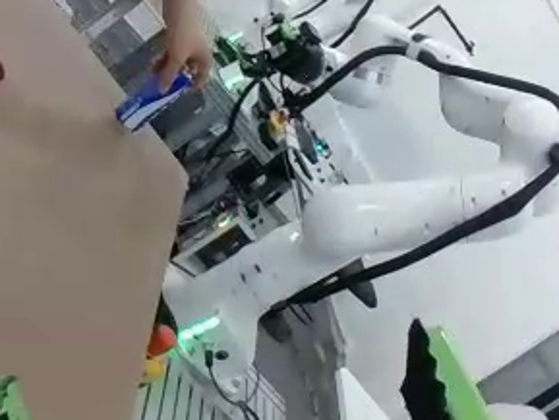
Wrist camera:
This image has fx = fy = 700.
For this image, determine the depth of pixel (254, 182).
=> about 3.253 meters
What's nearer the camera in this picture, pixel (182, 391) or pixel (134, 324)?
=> pixel (134, 324)
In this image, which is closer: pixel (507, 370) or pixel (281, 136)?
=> pixel (507, 370)
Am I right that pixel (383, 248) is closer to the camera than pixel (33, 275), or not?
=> no
